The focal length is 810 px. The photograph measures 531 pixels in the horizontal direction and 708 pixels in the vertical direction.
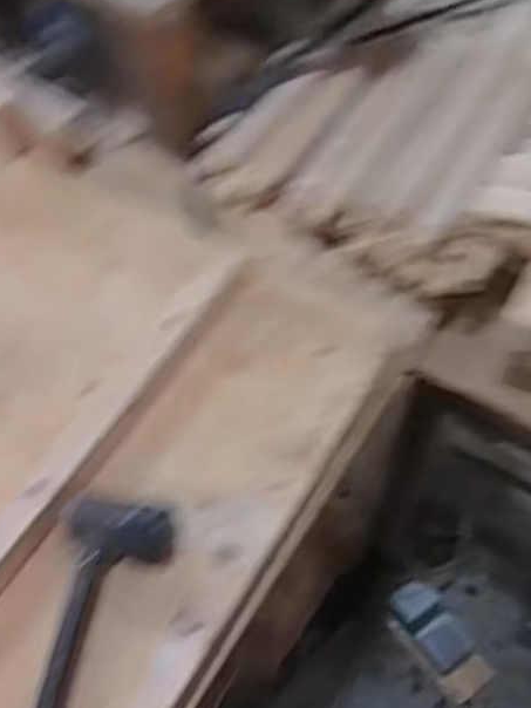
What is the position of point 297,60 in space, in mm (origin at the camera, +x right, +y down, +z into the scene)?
(34, -308, 915)

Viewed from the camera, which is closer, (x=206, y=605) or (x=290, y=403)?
(x=206, y=605)

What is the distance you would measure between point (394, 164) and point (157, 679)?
515mm

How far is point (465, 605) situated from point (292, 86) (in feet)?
3.107

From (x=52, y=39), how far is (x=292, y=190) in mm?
300

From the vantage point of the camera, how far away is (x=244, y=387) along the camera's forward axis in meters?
0.734

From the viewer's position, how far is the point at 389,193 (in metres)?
0.784

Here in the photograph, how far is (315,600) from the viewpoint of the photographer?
1247 millimetres

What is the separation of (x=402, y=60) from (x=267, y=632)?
0.793 meters

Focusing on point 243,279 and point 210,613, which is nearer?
point 210,613

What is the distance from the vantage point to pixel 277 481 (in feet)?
2.292

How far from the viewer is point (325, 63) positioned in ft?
2.980

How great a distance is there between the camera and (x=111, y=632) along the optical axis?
63.1cm

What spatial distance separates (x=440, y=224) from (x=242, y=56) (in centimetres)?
34.8

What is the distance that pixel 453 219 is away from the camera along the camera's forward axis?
0.748m

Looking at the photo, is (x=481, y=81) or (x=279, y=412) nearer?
(x=279, y=412)

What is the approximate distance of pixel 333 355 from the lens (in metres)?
0.746

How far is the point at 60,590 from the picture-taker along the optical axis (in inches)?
25.12

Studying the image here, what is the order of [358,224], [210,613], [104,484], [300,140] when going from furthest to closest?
[300,140]
[358,224]
[104,484]
[210,613]

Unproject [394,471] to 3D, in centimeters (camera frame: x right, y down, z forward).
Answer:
(20.4, 18.8, 126.9)

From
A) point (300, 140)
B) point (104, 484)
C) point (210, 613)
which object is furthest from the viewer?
point (300, 140)

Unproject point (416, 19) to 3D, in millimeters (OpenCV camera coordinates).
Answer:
(160, -347, 907)

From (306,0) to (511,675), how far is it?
1108 mm
